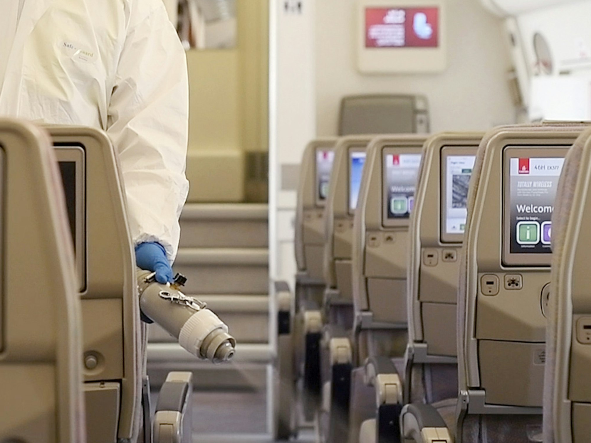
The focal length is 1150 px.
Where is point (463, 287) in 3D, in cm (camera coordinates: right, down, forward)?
(42, 17, 295)

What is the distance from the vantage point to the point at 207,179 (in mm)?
10829

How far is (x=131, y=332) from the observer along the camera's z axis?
7.19 ft

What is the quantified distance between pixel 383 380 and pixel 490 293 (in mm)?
836

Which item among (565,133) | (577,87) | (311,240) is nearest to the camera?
(565,133)

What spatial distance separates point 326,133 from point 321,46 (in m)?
0.87

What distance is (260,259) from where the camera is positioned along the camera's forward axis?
8.99 m

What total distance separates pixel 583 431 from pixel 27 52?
5.31 ft

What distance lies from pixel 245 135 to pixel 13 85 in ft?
27.1

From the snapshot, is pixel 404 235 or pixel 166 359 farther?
pixel 166 359

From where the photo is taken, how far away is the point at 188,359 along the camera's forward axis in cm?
807

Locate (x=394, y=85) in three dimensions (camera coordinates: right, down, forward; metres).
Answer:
(0.99, -1.37, 11.64)

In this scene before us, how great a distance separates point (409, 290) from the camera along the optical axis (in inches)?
145

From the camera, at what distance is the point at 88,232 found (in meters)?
2.13

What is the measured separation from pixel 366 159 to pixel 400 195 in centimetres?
30

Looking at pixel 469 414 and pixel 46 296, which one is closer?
pixel 46 296

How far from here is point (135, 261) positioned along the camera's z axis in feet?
7.55

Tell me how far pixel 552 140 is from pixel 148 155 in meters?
1.01

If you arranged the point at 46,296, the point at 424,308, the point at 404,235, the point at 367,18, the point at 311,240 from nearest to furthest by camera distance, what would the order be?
the point at 46,296, the point at 424,308, the point at 404,235, the point at 311,240, the point at 367,18

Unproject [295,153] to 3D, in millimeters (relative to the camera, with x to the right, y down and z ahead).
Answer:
(-3, -531, 8909)

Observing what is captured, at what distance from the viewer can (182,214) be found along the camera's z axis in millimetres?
9192

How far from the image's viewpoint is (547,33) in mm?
10291

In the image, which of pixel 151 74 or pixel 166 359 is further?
pixel 166 359
